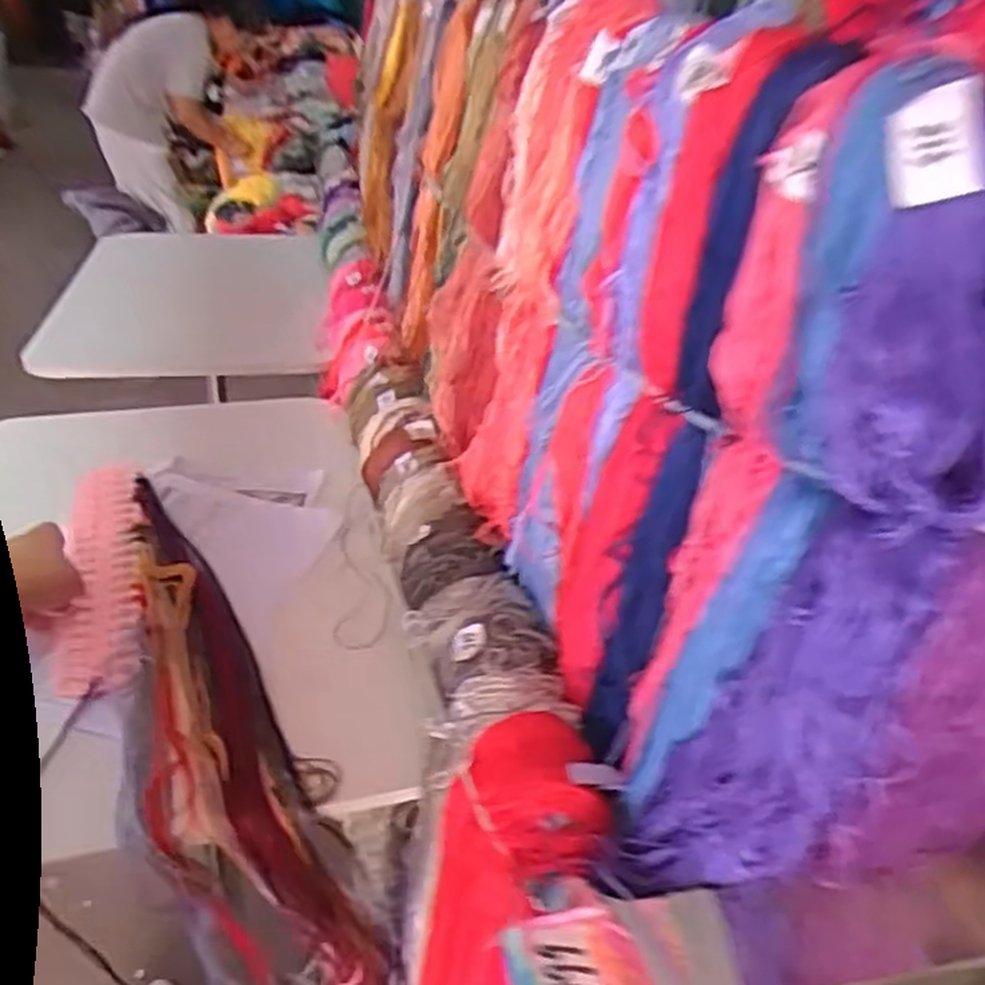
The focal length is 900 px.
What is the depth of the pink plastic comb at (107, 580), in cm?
72.5
